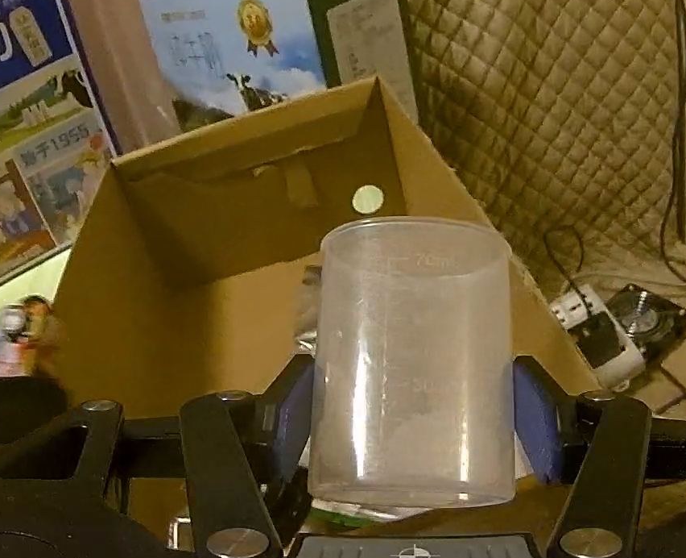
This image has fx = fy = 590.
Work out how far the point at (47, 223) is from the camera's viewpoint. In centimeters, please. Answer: Approx. 58.6 centimeters
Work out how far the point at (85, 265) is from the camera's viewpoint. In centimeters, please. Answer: Approx. 33.9 centimeters
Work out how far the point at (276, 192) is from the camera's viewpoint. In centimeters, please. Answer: Approx. 45.7 centimeters
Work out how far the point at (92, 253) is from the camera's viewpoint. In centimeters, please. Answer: Approx. 35.4 centimeters
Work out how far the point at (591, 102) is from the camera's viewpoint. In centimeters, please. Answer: Approx. 72.1 centimeters
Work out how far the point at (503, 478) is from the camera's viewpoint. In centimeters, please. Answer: Approx. 12.4 centimeters
